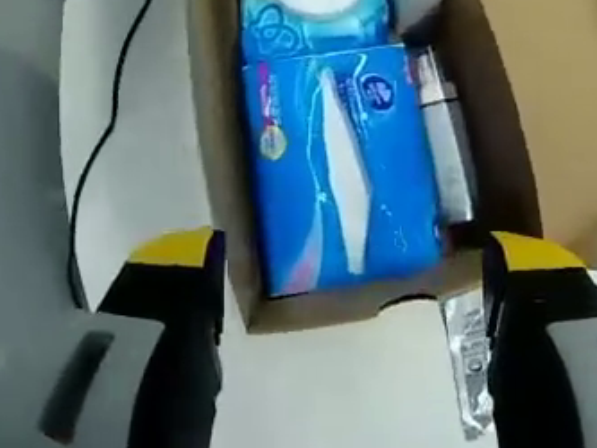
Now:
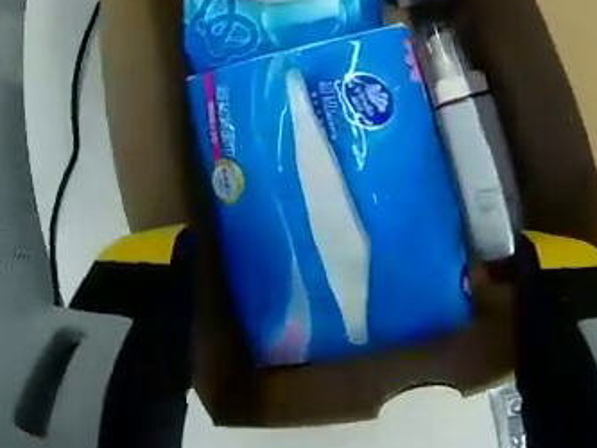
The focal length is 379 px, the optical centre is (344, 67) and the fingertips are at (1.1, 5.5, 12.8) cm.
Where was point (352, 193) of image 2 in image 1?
[363, 157]
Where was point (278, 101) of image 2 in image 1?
[313, 88]
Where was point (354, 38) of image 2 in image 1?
[367, 51]
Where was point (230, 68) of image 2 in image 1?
[277, 63]
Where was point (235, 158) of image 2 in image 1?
[281, 126]
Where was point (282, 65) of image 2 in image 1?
[317, 64]
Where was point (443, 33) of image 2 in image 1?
[429, 54]
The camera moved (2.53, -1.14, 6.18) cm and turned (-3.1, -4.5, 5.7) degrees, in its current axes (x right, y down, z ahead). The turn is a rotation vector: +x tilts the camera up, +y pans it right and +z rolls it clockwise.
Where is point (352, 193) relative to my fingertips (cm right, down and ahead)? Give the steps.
In image 1: (363, 157)
Lens distortion: small
Corrected for the turn = (363, 157) rotated by (3.1, 4.5, -5.7) degrees = (400, 132)
Parallax in y = 132 − 193 = -61 px
Pixels from centre = 132 − 67 = 65 px
Depth = (focal length × move down − pixels from centre × move ahead) / parallax = (379 × (-1.14) − 65 × 6.18) / (-61) = (-432.06 − 401.7) / (-61) = -833.76 / (-61) = 13.7 cm
Right of the camera = (x − centre x) × depth / focal length = (352 − 344) × 13.7 / 379 = 0.3 cm
Down from the camera = (y − centre y) × depth / focal length = (193 − 67) × 13.7 / 379 = 4.6 cm
Offset = (right, down, depth) − fingertips = (0.3, 4.6, 13.7) − (1.1, 5.5, 12.8) = (-0.8, -0.9, 0.9) cm
If I closed now, would that point be between the fingertips? maybe
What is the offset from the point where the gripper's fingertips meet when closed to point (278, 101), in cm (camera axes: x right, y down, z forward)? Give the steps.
In image 1: (313, 88)
Lens distortion: small
Corrected for the turn = (313, 88) rotated by (3.1, 4.5, -5.7) degrees = (344, 69)
Parallax in x = 344 − 278 = 66 px
Pixels from centre = 344 − 344 = 0 px
Depth = (focal length × move right − pixels from centre × move ahead) / parallax = (379 × 2.53 − 0 × 6.18) / 66 = (958.87 − 0) / 66 = 958.87 / 66 = 14.5 cm
Right of the camera = (x − centre x) × depth / focal length = (278 − 344) × 14.5 / 379 = -2.5 cm
Down from the camera = (y − centre y) × depth / focal length = (101 − 67) × 14.5 / 379 = 1.3 cm
Offset = (right, down, depth) − fingertips = (-2.5, 1.3, 14.5) − (1.1, 5.5, 12.8) = (-3.6, -4.2, 1.7) cm
If I closed now, would that point be between the fingertips? no
